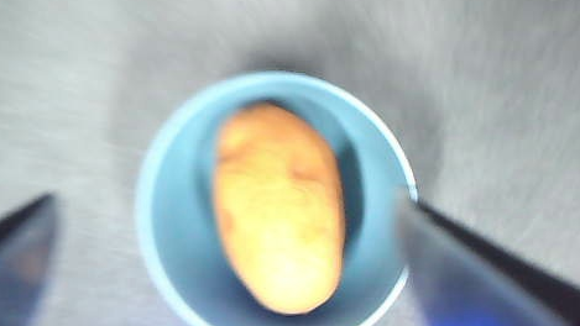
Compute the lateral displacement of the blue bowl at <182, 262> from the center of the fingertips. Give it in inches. Lining my fingers up with the blue bowl at <182, 262> takes a sideways move of 1.0 in left.
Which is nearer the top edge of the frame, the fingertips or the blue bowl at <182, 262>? The fingertips are closer to the top edge than the blue bowl at <182, 262>.
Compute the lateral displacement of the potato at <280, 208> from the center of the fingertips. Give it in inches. Lining my fingers up with the potato at <280, 208> takes a sideways move of 0.7 in right.
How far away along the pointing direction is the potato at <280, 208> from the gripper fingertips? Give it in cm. Moving straight along its axis, the tool tip reaches the level of the potato at <280, 208> after 8.7 cm.
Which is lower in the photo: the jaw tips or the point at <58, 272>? The point at <58, 272> is lower in the photo.
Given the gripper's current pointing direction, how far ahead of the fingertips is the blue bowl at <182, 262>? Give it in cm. The blue bowl at <182, 262> lies ahead of the gripper tips, along the gripper axis, by 9.9 cm.
